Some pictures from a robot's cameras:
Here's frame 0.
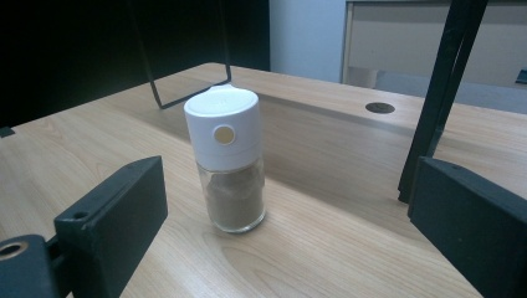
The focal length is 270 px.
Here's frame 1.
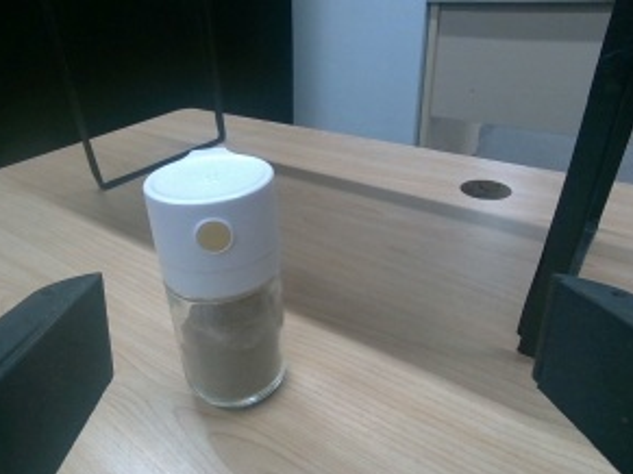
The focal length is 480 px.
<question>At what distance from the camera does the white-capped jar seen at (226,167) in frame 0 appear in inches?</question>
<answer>10.6 inches</answer>
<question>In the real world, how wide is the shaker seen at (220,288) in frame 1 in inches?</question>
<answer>2.7 inches</answer>
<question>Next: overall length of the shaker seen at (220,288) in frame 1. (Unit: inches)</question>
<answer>6.6 inches</answer>
